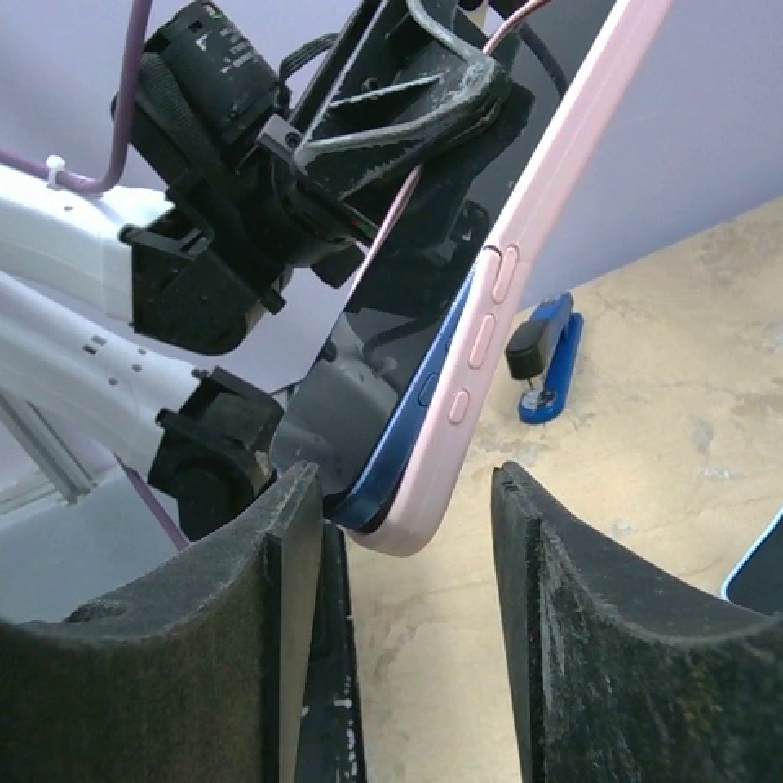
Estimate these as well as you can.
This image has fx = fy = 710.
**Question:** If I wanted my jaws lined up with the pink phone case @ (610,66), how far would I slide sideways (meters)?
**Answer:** 0.04 to the right

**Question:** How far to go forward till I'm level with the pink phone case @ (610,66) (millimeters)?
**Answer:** 64

